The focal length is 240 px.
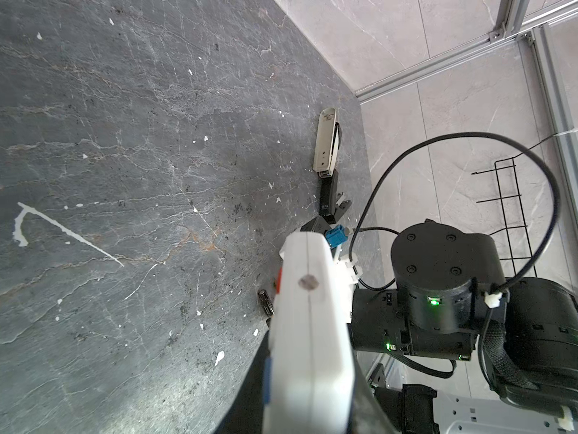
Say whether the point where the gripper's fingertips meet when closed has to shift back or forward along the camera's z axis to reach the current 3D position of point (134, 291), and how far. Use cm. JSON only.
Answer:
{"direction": "forward", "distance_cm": 10.9}

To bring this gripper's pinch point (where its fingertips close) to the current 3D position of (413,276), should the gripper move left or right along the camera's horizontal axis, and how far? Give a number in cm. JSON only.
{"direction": "right", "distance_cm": 8.2}

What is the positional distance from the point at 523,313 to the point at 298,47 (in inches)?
20.74

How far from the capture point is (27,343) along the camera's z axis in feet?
0.52

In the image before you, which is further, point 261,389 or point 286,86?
point 286,86

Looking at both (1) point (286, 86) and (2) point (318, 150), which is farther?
(2) point (318, 150)

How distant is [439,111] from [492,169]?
0.727 ft

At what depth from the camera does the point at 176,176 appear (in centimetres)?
24.4

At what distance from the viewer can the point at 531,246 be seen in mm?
589

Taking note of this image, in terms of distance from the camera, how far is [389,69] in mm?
719

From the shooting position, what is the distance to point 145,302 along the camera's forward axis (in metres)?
0.21

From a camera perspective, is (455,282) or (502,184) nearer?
(455,282)

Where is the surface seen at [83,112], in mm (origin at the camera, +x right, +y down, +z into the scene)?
(-154, -74, 191)

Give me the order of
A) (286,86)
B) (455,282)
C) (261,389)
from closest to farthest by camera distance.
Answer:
(261,389) < (455,282) < (286,86)

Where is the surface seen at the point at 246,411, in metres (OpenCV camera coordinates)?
(-0.010, 0.045, 0.064)

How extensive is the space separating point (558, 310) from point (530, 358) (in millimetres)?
43

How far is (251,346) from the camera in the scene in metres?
0.29

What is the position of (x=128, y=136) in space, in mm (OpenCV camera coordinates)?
(-136, -65, 214)

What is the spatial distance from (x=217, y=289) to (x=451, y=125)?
77.9 centimetres

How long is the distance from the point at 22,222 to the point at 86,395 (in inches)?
4.46

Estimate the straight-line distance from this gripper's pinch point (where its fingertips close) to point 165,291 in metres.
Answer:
0.17

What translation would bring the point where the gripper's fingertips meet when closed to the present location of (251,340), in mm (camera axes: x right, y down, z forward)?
(-48, 88, 199)

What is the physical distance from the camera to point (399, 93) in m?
0.77

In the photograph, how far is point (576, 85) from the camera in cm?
53.0

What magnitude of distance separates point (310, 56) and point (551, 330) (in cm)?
56.2

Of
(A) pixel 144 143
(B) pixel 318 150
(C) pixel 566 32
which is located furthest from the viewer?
(C) pixel 566 32

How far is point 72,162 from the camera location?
183 millimetres
